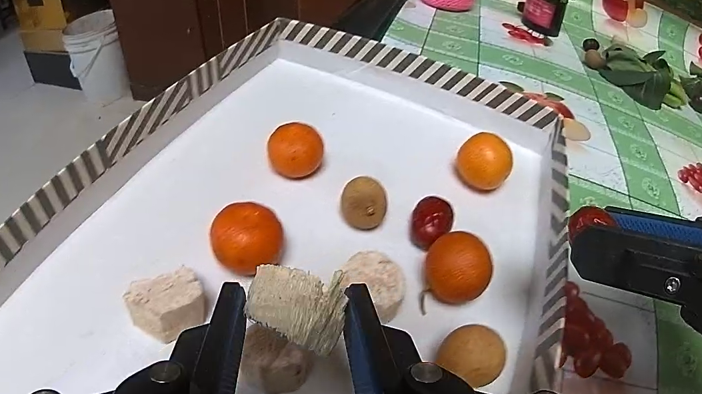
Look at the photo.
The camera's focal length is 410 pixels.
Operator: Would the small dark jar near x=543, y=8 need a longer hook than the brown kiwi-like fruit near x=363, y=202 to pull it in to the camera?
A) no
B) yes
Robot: B
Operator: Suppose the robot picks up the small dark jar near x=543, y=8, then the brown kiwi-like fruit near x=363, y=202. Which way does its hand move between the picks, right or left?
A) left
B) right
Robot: A
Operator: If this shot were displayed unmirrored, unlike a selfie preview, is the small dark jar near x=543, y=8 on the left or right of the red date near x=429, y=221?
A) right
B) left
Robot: A
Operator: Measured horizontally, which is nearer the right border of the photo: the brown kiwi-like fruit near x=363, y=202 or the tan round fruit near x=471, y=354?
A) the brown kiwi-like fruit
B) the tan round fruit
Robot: B
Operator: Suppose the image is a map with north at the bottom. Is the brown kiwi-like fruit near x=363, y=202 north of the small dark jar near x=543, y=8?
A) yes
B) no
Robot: A
